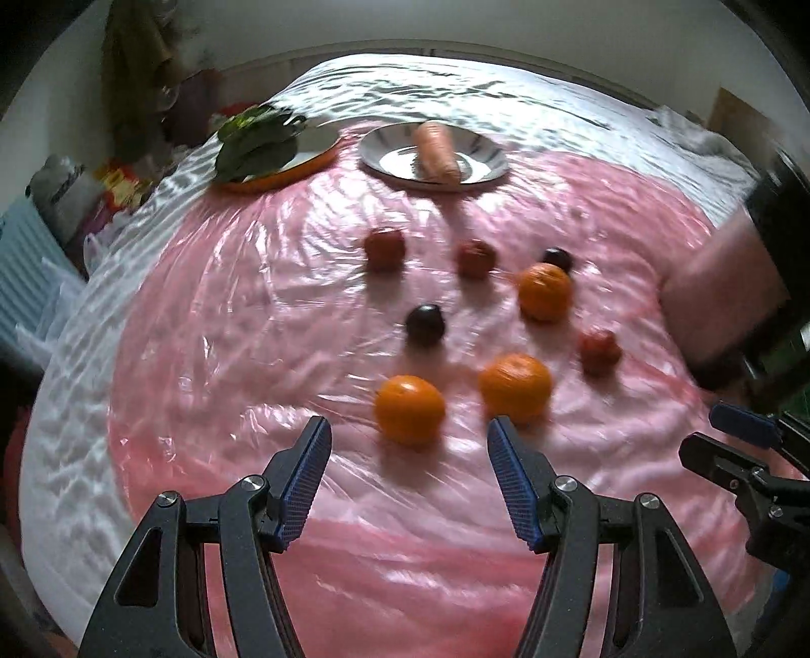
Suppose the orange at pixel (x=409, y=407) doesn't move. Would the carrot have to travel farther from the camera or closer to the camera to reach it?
closer
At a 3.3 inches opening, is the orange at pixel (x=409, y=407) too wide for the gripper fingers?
No
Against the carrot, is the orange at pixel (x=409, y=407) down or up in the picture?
down
